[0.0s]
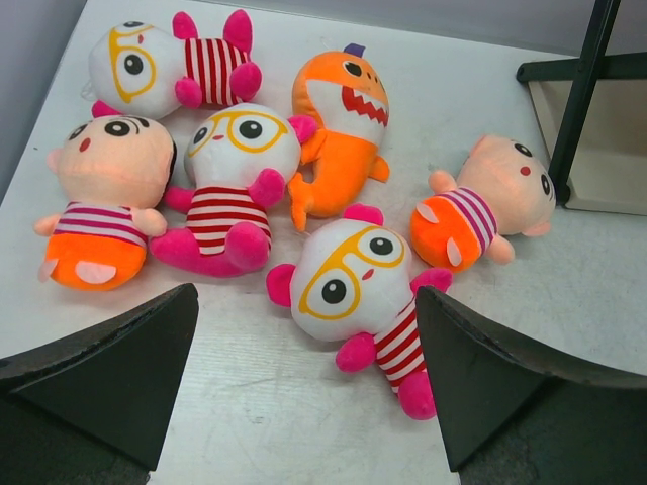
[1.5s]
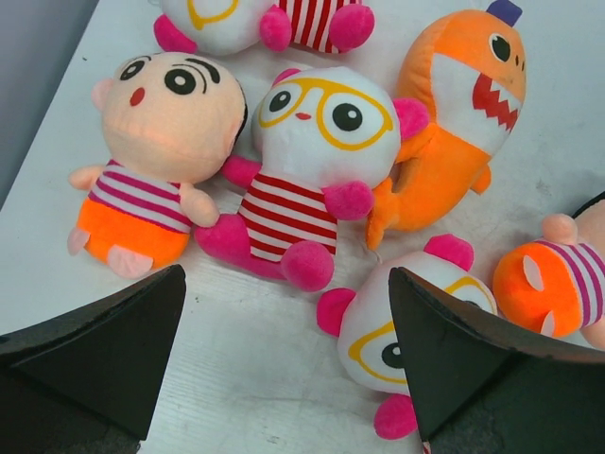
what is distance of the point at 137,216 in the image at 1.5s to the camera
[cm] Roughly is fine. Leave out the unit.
26
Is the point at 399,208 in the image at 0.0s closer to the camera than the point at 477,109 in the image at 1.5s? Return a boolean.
False
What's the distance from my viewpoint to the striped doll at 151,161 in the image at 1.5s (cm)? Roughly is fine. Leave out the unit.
26
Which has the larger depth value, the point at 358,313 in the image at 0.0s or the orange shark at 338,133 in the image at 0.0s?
orange shark at 338,133 in the image at 0.0s
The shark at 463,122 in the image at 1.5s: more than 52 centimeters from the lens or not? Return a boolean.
False
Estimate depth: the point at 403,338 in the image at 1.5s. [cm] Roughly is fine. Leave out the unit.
13
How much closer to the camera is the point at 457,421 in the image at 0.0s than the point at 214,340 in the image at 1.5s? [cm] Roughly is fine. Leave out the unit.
22
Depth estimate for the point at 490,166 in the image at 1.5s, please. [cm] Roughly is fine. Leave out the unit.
37
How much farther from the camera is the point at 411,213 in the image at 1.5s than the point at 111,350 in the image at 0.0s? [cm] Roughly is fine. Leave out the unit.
22
